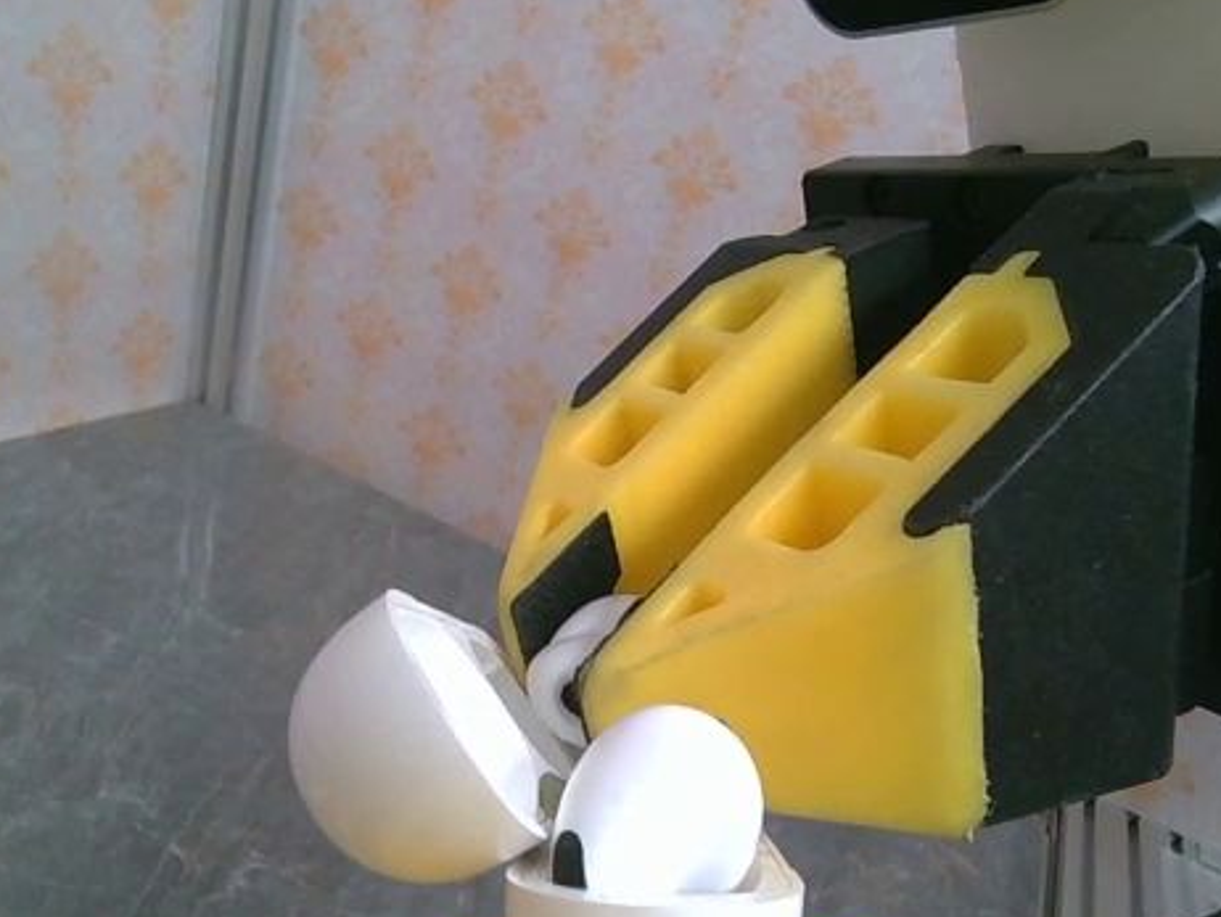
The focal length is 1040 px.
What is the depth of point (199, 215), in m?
0.78
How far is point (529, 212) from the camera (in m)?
0.72
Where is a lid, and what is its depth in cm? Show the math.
Pixel: (424, 754)
Endpoints: (338, 631), (494, 864)
Span in the image = √((494 − 338)² + (864 − 631)²) = 280 px
True span ≈ 1.9 cm
Depth = focal length × true span ÷ span in the image = 1040 × 1.9 ÷ 280 = 7.1 cm
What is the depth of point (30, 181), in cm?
64.8
